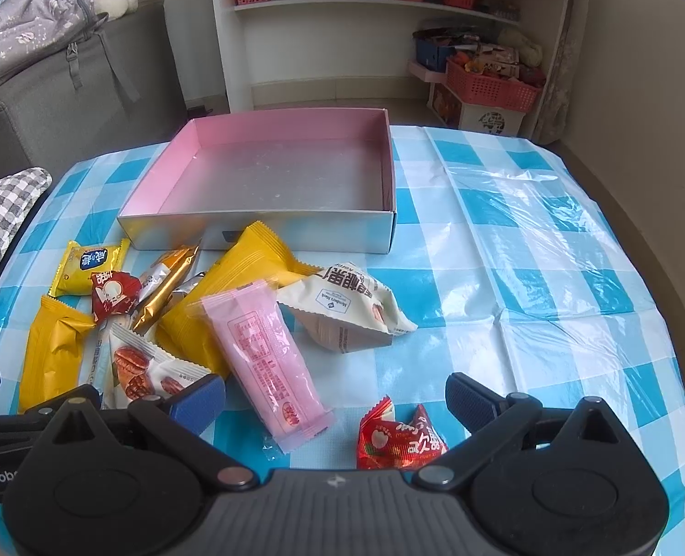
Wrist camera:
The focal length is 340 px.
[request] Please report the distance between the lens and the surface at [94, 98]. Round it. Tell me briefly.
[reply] The surface at [94, 98] lies at roughly 20 inches from the camera.
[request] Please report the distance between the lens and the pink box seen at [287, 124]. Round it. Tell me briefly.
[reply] The pink box seen at [287, 124] lies at roughly 15 inches from the camera.
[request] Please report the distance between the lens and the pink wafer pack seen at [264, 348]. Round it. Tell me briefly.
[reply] The pink wafer pack seen at [264, 348] lies at roughly 7 inches from the camera.
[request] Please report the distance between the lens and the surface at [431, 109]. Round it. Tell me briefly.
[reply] The surface at [431, 109] lies at roughly 48 inches from the camera.
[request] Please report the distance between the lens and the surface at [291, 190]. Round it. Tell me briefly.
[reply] The surface at [291, 190] lies at roughly 13 inches from the camera.
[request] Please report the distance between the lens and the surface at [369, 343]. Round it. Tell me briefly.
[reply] The surface at [369, 343] lies at roughly 7 inches from the camera.
